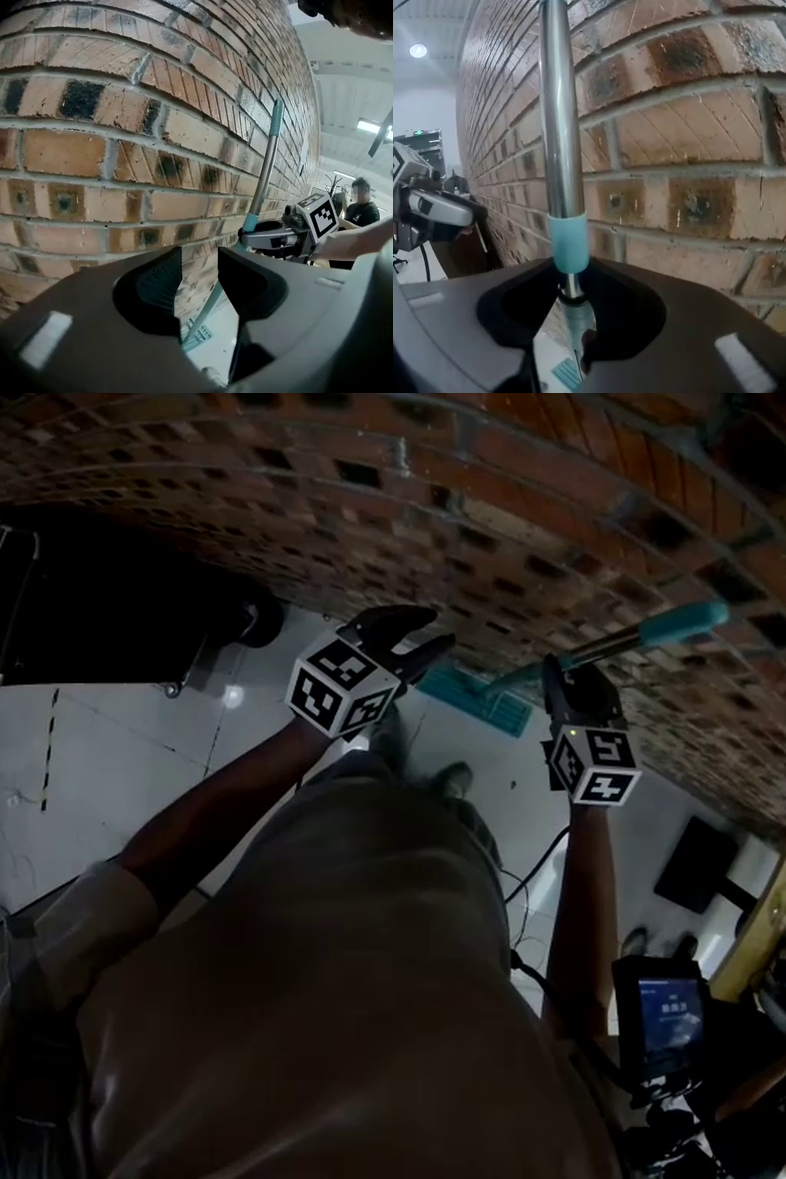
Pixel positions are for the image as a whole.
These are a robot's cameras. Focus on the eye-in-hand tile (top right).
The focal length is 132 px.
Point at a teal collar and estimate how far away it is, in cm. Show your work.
Pixel: (567, 242)
Endpoints: (551, 246), (587, 242)
Size in pixels = sqrt((587 - 551)^2 + (246 - 242)^2) = 36 px
True size: about 2.4 cm
Distance from the camera = focal length * true size / size in pixels = 132 * 2.4 / 36 = 8.8 cm
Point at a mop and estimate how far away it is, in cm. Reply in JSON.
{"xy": [560, 104], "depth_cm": 6.7}
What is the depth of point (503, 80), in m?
0.249
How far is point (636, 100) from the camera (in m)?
0.092
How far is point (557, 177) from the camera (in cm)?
7.6
